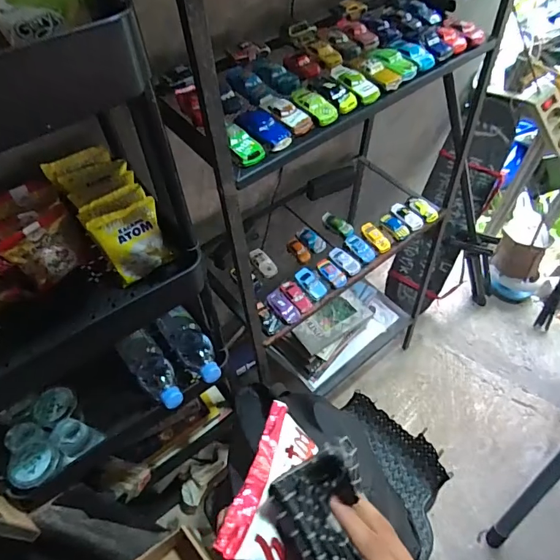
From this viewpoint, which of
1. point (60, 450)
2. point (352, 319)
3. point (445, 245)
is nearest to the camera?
point (60, 450)

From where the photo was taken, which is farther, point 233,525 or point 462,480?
point 462,480

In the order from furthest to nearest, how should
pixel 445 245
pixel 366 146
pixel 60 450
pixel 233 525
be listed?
pixel 445 245 → pixel 366 146 → pixel 60 450 → pixel 233 525

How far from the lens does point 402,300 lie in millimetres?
1601

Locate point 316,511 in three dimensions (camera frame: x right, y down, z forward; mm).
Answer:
(25, 159, 288)

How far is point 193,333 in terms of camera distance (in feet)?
2.632

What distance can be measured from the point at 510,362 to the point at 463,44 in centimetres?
117.3

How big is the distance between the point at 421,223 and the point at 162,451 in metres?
0.801

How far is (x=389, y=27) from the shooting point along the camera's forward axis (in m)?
0.708

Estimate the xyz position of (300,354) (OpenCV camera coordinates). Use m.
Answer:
(0.060, 0.216, 1.215)

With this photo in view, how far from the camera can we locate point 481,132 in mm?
1352

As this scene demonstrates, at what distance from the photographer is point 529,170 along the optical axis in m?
1.494

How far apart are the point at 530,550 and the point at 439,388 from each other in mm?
488

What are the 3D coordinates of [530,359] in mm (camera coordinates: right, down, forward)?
(899, 284, 1501)

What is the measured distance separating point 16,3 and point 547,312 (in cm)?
175.8

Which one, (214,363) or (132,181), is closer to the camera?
(132,181)

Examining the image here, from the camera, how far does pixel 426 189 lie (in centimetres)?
146.6

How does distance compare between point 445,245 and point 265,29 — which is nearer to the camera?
point 265,29

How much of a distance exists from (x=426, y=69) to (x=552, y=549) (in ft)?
4.216

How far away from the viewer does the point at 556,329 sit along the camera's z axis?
5.180 feet

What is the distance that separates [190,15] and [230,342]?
0.960 metres

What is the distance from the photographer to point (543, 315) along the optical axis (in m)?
1.570

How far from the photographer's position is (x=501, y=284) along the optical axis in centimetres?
161.4
